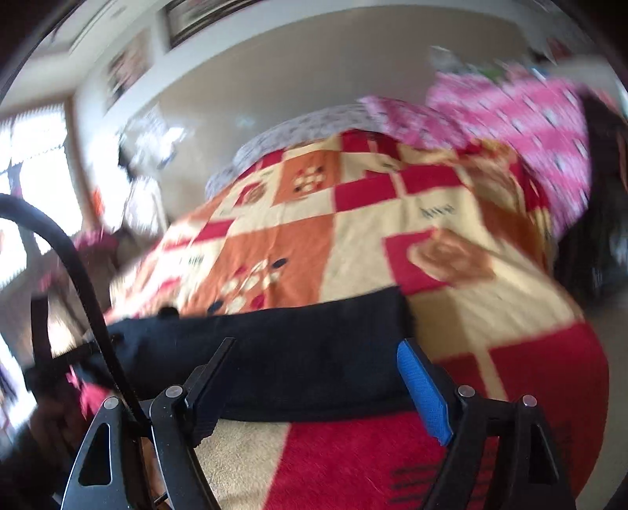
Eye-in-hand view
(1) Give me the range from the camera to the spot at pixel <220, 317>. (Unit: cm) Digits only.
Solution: 23.2
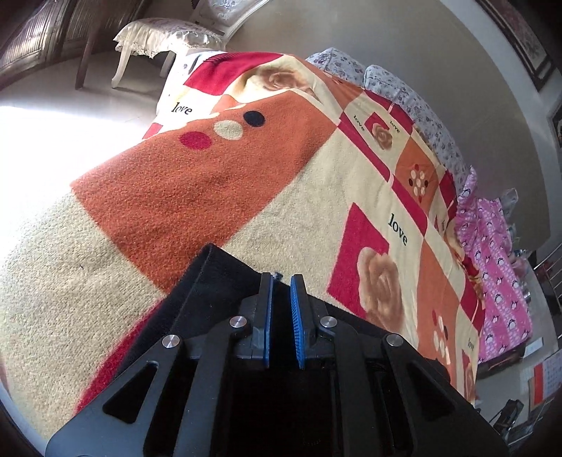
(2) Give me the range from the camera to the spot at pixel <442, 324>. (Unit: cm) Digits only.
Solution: 30.2
